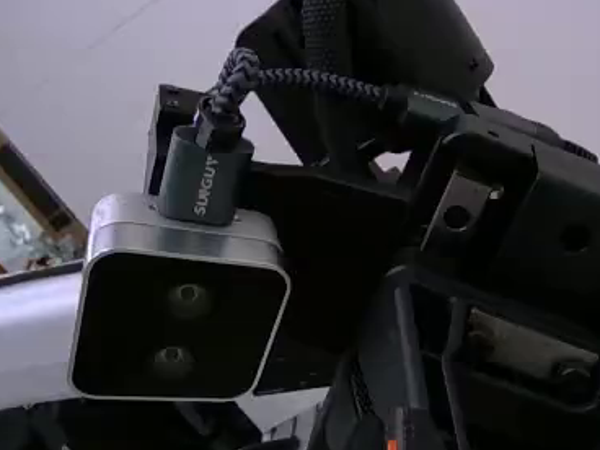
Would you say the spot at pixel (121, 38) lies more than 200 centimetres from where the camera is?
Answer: No.
